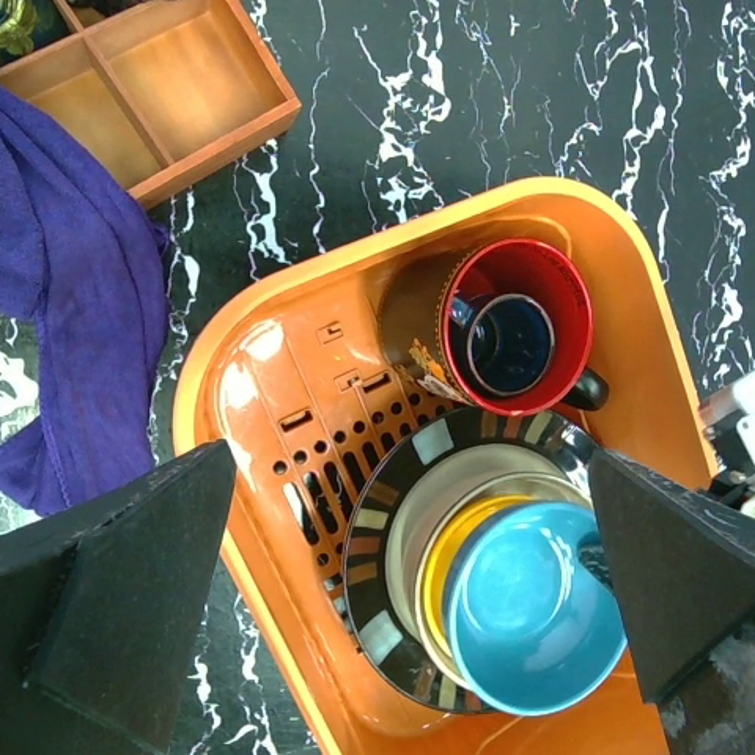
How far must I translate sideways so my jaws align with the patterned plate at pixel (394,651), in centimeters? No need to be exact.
Roughly 2 cm left for the patterned plate at pixel (394,651).
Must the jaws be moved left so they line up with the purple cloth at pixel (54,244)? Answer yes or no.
yes
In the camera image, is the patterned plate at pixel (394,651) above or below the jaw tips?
In the camera image, the patterned plate at pixel (394,651) is below the jaw tips.
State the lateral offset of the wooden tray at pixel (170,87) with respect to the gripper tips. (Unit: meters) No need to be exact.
Probably 0.17 m left.
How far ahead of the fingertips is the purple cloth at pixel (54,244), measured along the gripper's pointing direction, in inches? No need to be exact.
Approximately 7 in.
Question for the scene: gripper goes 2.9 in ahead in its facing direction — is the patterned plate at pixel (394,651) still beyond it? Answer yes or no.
no
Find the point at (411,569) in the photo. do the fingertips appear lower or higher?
In the photo, the fingertips appear higher than the point at (411,569).
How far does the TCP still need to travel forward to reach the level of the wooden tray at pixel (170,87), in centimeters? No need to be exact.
Something like 32 cm.
